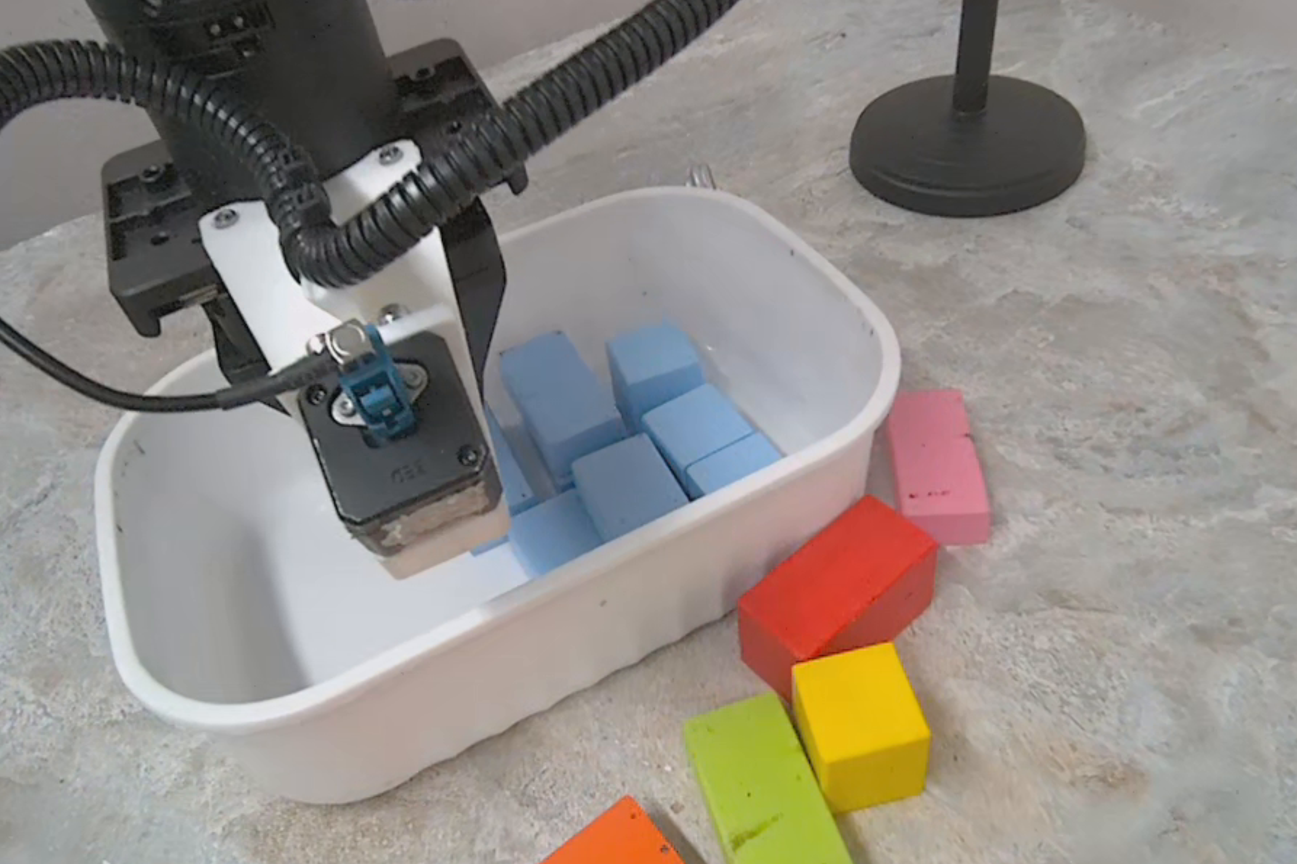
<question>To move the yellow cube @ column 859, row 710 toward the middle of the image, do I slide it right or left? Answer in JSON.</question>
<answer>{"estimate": "left"}</answer>
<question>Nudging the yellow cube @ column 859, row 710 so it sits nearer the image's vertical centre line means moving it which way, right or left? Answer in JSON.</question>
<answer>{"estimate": "left"}</answer>
